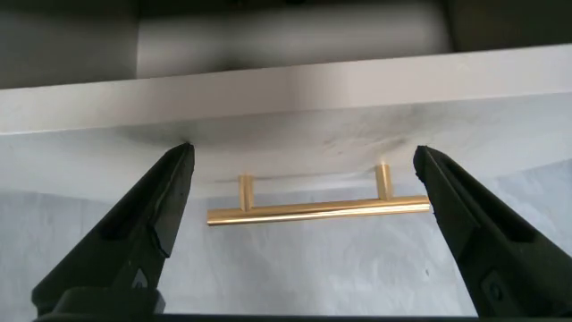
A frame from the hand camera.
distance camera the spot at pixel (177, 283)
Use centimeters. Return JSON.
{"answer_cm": 59.8}
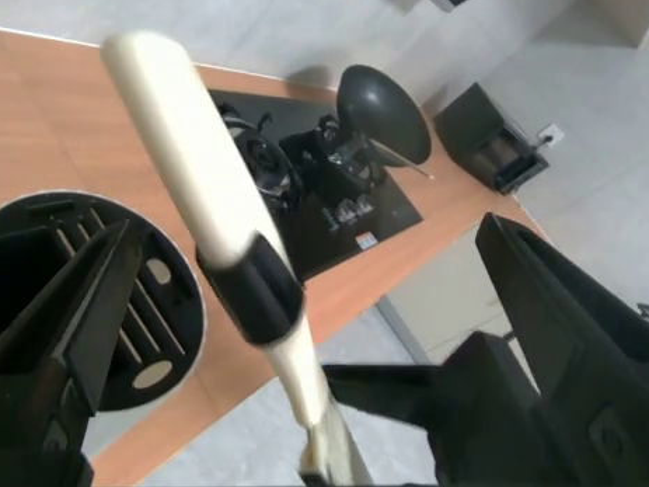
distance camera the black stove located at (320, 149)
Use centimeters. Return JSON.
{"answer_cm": 86.2}
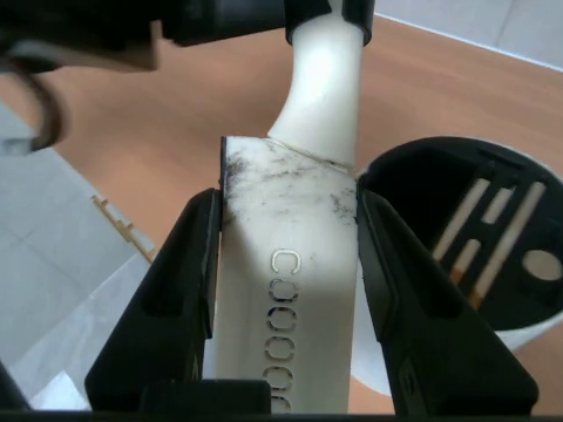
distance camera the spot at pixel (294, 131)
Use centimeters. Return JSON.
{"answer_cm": 15.2}
